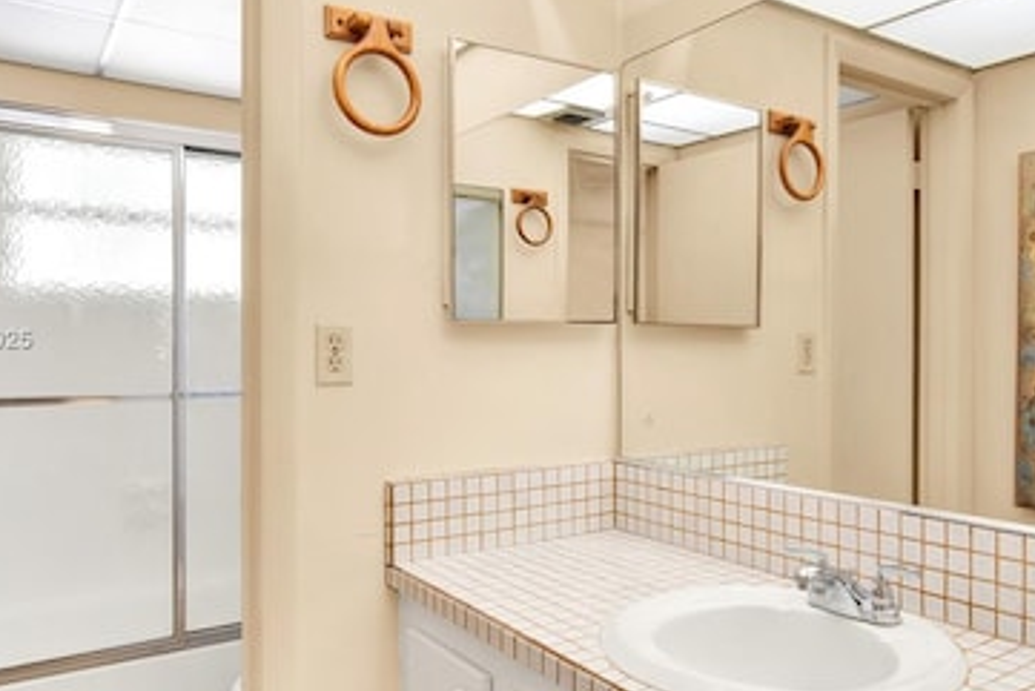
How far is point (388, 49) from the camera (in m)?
1.532
